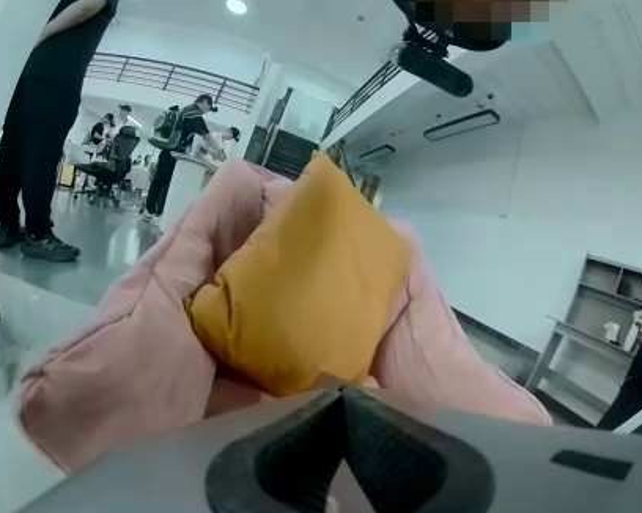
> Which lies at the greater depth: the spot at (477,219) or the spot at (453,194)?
The spot at (453,194).
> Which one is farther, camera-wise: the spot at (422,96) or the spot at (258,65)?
The spot at (258,65).
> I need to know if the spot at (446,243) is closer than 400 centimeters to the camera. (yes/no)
Yes.
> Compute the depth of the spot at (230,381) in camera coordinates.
Approx. 35 centimeters.
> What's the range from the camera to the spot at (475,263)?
Approx. 244 centimeters.
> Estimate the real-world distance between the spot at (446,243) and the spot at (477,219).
Approx. 54 centimeters.
